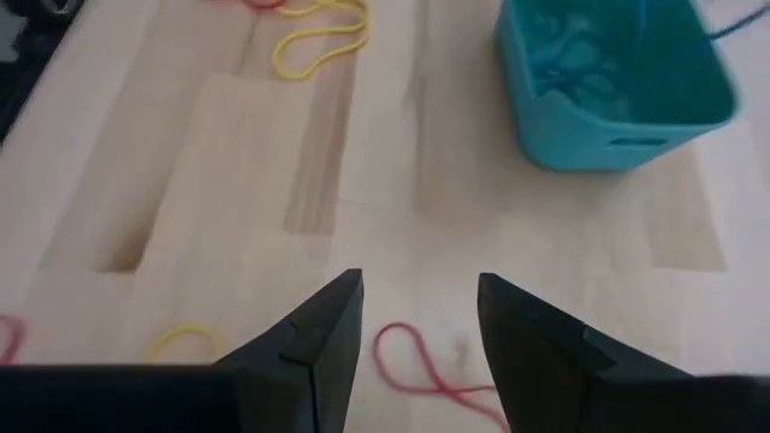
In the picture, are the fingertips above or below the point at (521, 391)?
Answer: above
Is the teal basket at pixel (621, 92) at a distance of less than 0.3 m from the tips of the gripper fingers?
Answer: yes
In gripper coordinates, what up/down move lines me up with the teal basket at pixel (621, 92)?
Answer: 0.045 m up
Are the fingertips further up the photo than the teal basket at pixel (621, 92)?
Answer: no
